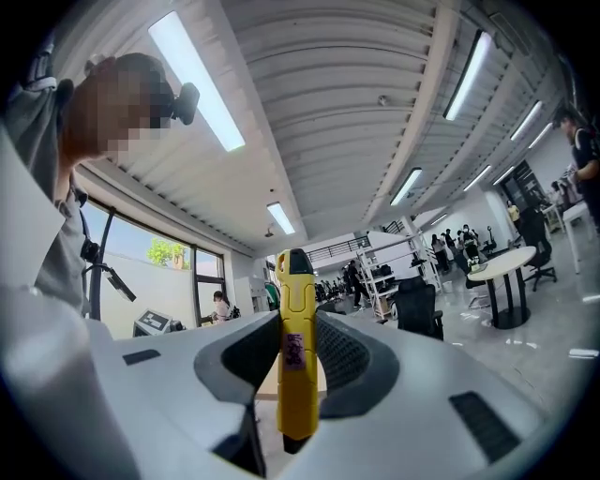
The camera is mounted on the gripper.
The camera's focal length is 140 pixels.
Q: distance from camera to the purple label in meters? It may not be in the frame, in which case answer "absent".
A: around 0.09 metres
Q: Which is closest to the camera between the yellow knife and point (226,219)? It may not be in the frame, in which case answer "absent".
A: the yellow knife
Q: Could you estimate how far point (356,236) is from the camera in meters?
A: around 5.63 metres
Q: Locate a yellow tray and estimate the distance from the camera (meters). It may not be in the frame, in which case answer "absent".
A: absent
